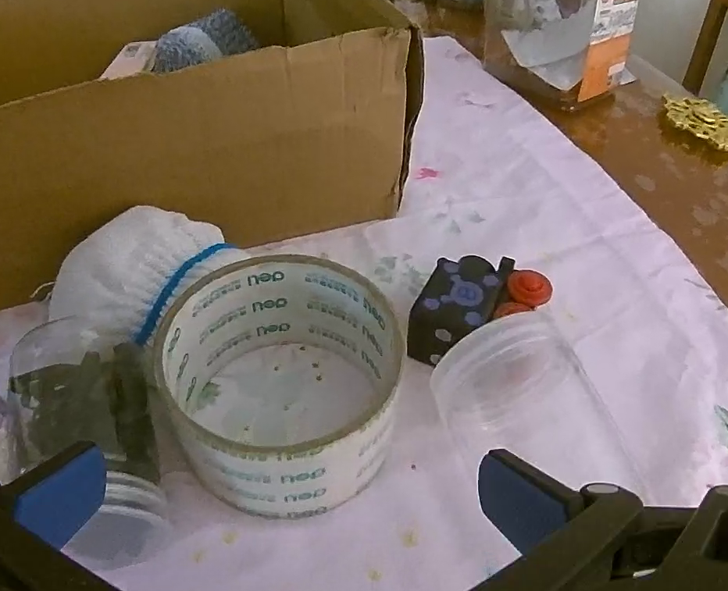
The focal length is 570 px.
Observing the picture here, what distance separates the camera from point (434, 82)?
1.350 ft

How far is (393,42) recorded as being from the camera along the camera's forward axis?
22.5 cm

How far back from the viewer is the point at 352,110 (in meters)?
0.243

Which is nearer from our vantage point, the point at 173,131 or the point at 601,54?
the point at 173,131

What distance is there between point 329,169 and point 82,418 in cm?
15.6

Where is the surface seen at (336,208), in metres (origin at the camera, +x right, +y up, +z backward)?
(-0.013, 0.043, -0.284)

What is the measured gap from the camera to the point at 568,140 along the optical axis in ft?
1.195

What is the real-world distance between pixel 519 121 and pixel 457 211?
0.388 ft

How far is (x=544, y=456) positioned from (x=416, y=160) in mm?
194

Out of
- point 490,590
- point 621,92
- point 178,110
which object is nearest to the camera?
point 490,590

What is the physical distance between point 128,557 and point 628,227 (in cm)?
29.4

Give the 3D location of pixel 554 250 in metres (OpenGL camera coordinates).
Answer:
(0.098, 0.023, -0.288)

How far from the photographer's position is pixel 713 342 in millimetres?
249

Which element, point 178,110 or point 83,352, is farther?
point 178,110

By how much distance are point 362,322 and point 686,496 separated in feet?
0.486

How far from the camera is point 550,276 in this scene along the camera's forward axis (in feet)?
0.903

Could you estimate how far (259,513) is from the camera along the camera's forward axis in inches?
7.38

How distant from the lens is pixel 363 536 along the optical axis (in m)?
0.187

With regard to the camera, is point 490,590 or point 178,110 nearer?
point 490,590

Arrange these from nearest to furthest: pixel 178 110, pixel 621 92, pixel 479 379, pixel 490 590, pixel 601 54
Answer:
1. pixel 490 590
2. pixel 479 379
3. pixel 178 110
4. pixel 601 54
5. pixel 621 92

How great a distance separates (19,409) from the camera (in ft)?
0.566

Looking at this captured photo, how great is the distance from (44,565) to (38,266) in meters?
0.217

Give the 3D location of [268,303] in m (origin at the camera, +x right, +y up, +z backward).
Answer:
(-0.037, -0.003, -0.222)
